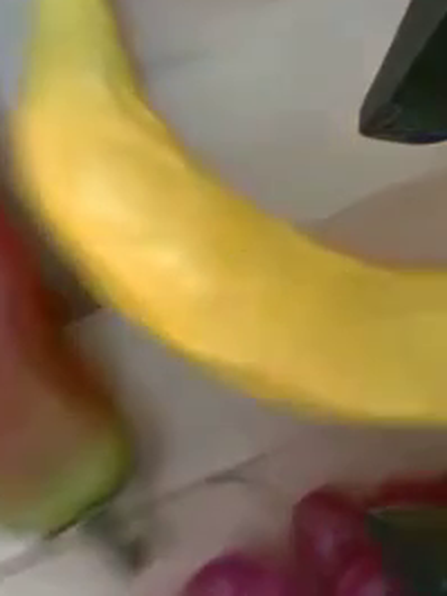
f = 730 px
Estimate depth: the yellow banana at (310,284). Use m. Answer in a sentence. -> The range from the camera to the yellow banana at (310,284) is 0.133 metres.
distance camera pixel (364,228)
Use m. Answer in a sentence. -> The scene depth at pixel (364,228) is 0.162 metres.
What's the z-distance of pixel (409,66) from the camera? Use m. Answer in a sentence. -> Seen from the camera, pixel (409,66) lies at a depth of 0.087 metres.
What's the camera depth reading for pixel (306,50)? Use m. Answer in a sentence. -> Seen from the camera, pixel (306,50) lies at a depth of 0.158 metres.
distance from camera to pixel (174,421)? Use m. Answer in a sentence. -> In camera coordinates, pixel (174,421) has a depth of 0.165 metres.
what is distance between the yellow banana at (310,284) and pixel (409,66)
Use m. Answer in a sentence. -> The actual distance between the yellow banana at (310,284) and pixel (409,66) is close to 0.052 metres.
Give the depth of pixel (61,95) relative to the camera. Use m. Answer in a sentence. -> Pixel (61,95) is at a depth of 0.132 metres.
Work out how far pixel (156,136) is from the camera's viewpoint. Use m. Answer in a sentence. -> From the lens, pixel (156,136) is about 0.137 metres away.
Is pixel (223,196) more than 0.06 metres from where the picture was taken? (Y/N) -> Y
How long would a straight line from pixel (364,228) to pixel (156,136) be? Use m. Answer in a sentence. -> The segment joining pixel (364,228) and pixel (156,136) has a length of 0.051 metres.
